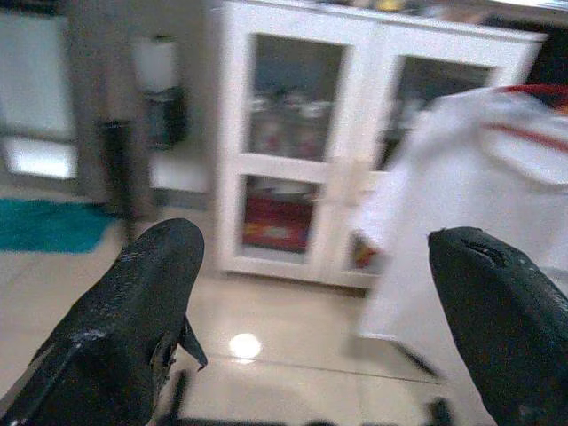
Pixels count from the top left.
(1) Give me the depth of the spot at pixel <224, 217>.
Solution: 103.9 centimeters.
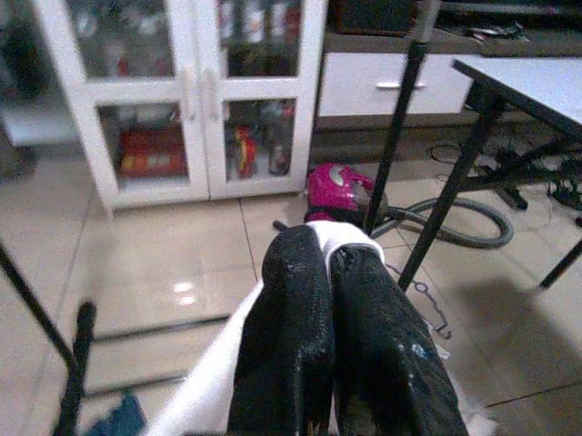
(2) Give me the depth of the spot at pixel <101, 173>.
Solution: 110.0 centimeters.
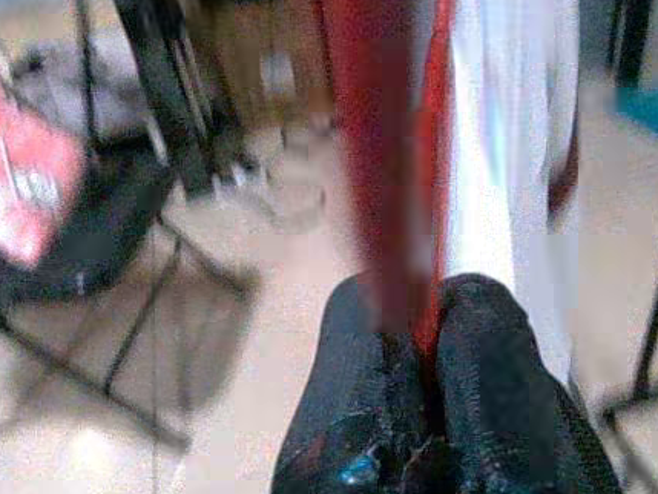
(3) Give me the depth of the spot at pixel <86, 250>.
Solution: 91.5 centimeters.
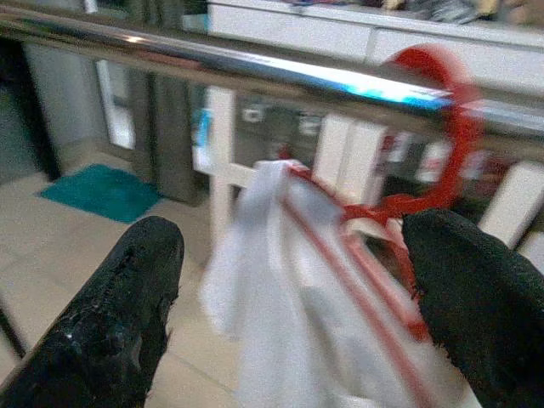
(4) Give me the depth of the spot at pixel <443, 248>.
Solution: 8.3 centimeters.
